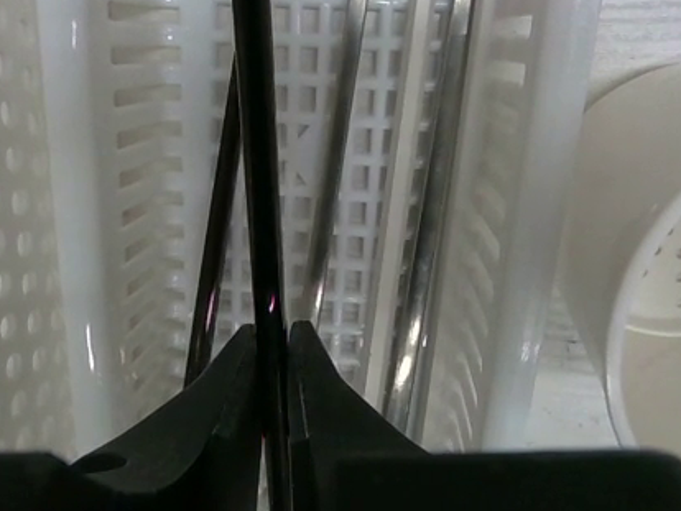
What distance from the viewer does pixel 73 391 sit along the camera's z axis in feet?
0.504

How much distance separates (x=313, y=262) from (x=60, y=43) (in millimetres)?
82

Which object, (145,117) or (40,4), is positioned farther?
(145,117)

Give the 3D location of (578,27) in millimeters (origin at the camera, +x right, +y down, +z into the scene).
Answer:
(42, -41, 118)

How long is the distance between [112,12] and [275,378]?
0.089 m

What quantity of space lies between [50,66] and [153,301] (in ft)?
0.231

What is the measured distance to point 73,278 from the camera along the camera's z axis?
14.5 cm

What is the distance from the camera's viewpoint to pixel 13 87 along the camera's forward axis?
0.402 ft

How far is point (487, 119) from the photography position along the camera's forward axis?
154mm

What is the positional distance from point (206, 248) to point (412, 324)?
6.0cm

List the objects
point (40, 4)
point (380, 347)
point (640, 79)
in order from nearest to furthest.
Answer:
1. point (40, 4)
2. point (640, 79)
3. point (380, 347)

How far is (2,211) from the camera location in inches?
4.86

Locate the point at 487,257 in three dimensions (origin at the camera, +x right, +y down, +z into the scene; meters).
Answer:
(0.033, 0.000, 0.150)

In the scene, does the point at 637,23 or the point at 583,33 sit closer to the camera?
the point at 583,33

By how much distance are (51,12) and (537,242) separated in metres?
0.108

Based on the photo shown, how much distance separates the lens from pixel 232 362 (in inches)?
4.71

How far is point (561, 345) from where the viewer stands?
0.182m

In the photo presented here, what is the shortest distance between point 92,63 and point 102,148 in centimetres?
1.9

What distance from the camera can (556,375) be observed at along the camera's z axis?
18.5 cm

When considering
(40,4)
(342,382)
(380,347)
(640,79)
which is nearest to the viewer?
(342,382)

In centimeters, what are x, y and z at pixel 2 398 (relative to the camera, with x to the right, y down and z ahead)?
(-6.9, 2.9, 12.8)

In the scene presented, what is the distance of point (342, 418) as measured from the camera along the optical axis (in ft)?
0.294

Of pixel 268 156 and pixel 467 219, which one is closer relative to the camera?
pixel 268 156
